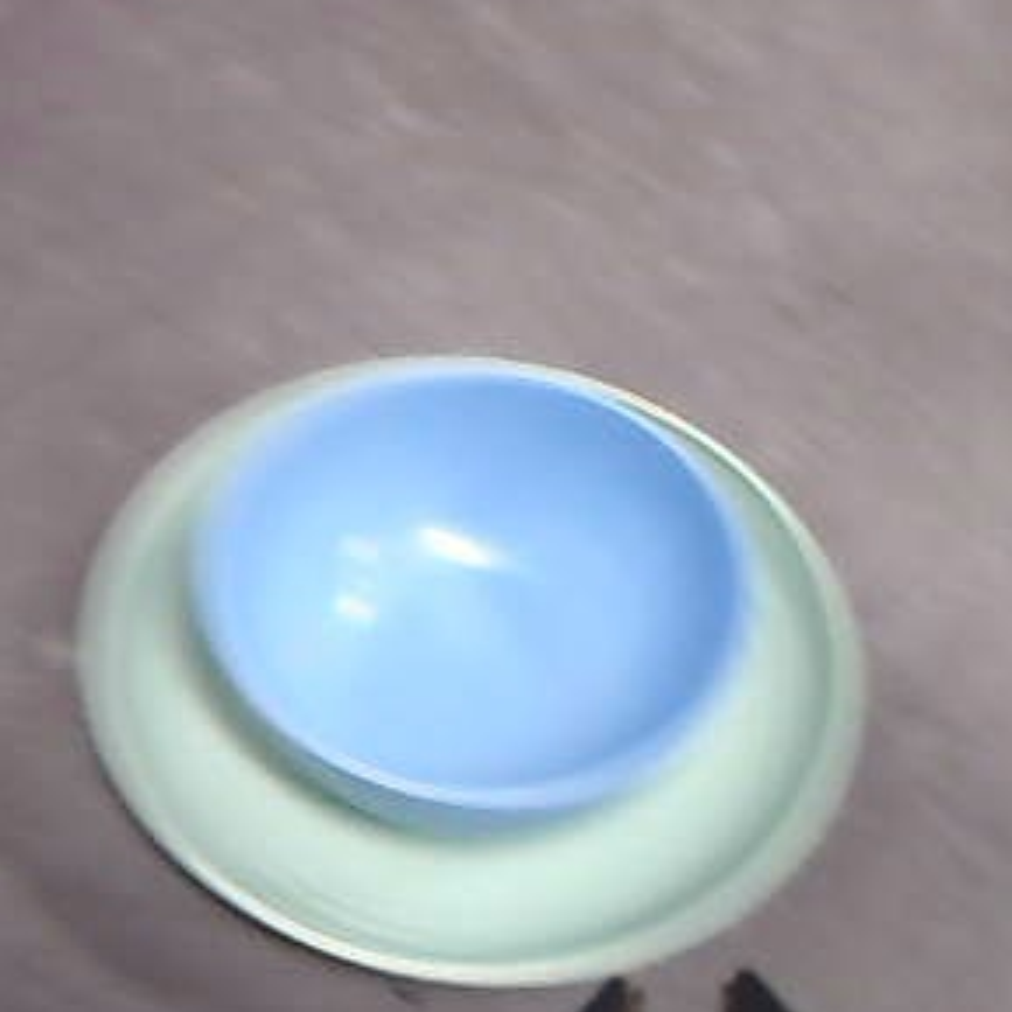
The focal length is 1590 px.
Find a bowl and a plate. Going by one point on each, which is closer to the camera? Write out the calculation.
Bowl: at (474, 586), depth ≈ 45.8 cm
Plate: at (593, 894), depth ≈ 40.8 cm
Compare the depths: 40.8 < 45.8
Answer: plate
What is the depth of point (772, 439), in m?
0.518
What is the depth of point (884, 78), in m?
0.647
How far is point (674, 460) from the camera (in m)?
0.448
